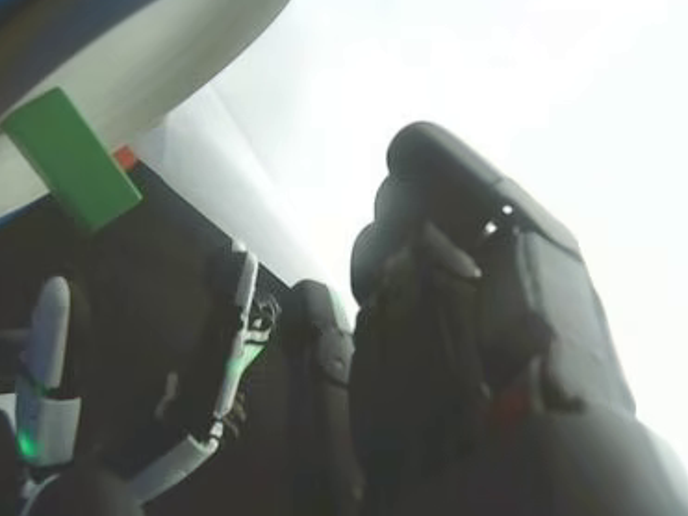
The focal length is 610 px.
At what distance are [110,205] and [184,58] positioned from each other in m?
0.108

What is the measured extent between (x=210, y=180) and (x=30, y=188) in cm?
26.1

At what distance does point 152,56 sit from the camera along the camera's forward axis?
1.114ft

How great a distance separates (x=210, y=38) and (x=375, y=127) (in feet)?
0.605

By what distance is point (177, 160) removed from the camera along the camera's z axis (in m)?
0.576

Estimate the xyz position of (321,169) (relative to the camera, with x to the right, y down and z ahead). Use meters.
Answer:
(-0.020, -0.078, 0.552)

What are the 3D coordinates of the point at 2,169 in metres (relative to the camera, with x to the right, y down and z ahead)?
(-0.166, -0.042, 0.304)

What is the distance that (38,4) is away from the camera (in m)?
0.193

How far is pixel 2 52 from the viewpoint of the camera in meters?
0.189

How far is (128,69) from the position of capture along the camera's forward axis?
33.4cm

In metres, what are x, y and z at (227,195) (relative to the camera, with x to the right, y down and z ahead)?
(-0.110, -0.058, 0.585)

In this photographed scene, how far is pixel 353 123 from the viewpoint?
0.505 metres

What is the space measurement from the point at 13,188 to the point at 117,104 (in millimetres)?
75

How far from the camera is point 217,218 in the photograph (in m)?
0.606

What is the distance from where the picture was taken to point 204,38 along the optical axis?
34.4 cm

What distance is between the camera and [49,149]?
27.8 centimetres
